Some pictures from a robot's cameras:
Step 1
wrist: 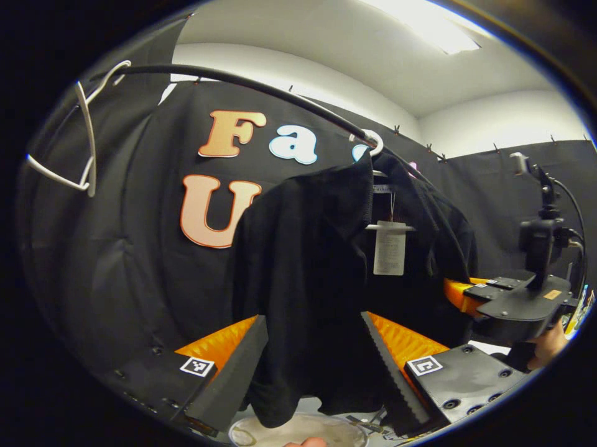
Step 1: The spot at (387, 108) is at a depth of 163 centimetres.
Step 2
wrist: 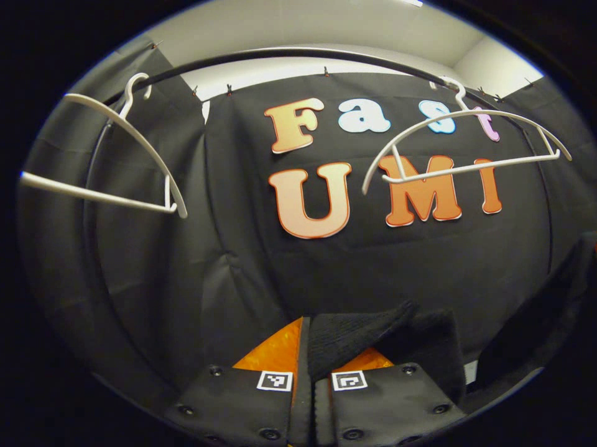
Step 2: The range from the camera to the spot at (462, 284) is 60 centimetres.
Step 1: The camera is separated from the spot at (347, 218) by 27 centimetres.
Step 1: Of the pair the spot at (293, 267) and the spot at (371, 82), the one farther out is the spot at (371, 82).
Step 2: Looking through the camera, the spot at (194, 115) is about 82 centimetres away.
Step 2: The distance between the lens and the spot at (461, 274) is 61 centimetres.
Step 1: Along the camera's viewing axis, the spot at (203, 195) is 77 centimetres out.
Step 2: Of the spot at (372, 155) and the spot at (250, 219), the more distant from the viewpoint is the spot at (250, 219).
